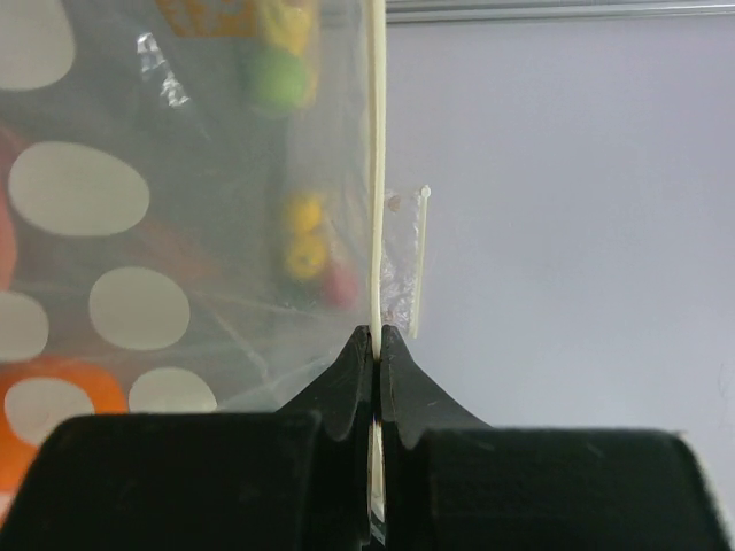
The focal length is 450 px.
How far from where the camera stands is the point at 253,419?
0.111ft

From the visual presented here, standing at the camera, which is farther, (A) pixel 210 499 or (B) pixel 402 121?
(B) pixel 402 121

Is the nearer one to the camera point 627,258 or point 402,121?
point 627,258

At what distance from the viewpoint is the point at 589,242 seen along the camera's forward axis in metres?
0.74

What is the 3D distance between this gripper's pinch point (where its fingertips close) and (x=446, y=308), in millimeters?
639

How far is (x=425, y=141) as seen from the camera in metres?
0.79

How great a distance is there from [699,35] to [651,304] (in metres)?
0.45

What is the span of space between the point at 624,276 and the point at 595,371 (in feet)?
0.54

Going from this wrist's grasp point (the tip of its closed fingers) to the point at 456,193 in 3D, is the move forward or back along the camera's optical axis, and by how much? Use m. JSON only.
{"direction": "forward", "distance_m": 0.628}

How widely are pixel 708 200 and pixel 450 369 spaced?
49.9cm

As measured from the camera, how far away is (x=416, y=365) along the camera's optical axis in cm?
10.5

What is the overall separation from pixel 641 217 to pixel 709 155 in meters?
0.14

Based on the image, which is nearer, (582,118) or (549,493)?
(549,493)

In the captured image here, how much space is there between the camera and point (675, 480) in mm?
31

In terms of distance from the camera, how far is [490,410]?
0.76m

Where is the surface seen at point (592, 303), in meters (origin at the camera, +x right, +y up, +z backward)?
(0.361, -0.045, -0.737)

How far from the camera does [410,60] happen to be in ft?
2.62

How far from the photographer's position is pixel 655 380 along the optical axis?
0.72m

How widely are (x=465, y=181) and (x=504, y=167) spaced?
70 mm

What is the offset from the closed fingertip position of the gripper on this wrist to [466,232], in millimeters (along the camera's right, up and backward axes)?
(160, 95, -623)

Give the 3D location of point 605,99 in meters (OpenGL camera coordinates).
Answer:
(0.389, 0.297, -0.744)

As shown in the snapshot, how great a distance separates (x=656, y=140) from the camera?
2.398 ft

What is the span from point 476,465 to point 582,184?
811mm

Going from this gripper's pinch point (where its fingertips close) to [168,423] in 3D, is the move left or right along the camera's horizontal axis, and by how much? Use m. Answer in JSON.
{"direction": "left", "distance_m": 0.016}

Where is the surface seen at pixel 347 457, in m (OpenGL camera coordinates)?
(-0.003, -0.018, -0.044)
